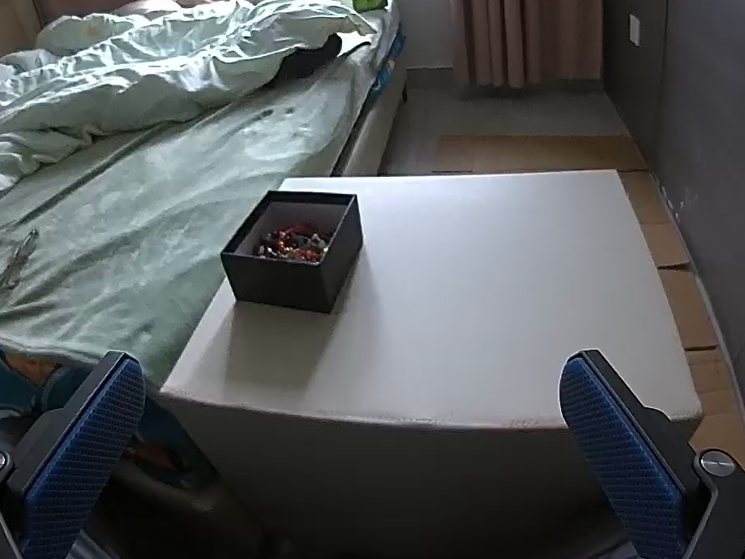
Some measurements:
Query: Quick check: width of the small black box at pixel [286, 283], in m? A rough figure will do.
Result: 0.12 m
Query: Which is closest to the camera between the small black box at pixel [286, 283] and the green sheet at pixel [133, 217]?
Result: The small black box is in front.
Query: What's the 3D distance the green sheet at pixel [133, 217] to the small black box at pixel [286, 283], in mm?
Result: Approximately 328 mm.
